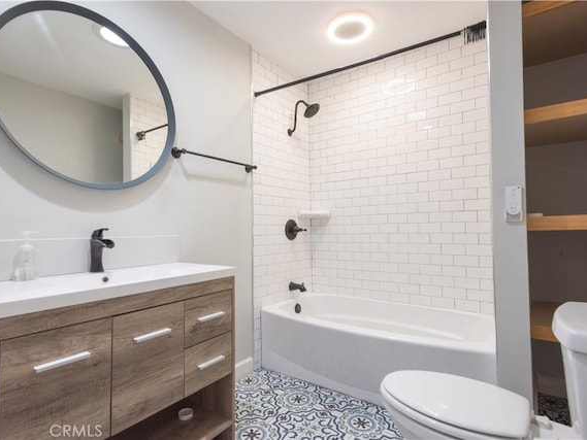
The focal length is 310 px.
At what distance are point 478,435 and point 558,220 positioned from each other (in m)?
0.87

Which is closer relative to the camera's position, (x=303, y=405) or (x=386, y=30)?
(x=303, y=405)

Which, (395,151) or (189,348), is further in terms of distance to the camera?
(395,151)

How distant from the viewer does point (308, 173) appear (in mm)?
3239

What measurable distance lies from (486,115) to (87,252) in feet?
9.04

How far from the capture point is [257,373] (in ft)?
7.99

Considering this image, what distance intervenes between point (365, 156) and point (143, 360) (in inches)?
95.0

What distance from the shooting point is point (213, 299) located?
1488 mm

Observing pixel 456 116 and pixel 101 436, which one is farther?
pixel 456 116

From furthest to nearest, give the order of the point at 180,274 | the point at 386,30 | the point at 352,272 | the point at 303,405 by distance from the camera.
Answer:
the point at 352,272 > the point at 386,30 > the point at 303,405 > the point at 180,274

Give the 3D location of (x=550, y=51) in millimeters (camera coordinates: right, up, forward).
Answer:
(1441, 950, 1785)

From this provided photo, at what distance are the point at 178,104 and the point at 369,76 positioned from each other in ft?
5.90

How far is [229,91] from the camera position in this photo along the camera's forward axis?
7.74 ft

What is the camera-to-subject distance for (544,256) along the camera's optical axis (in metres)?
2.07

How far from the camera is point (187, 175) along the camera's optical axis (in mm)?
2014

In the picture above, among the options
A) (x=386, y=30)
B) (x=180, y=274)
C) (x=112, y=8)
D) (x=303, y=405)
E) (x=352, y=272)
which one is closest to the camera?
(x=180, y=274)

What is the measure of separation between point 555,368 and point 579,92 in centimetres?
177

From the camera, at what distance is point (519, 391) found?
1306 mm

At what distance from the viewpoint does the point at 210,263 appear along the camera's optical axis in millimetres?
2156

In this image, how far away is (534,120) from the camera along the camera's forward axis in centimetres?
133

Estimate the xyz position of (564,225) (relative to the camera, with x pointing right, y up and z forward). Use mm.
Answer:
(1072, -20, 1258)

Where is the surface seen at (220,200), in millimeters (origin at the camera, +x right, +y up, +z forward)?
(-533, 142, 2250)

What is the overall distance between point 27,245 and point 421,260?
101 inches
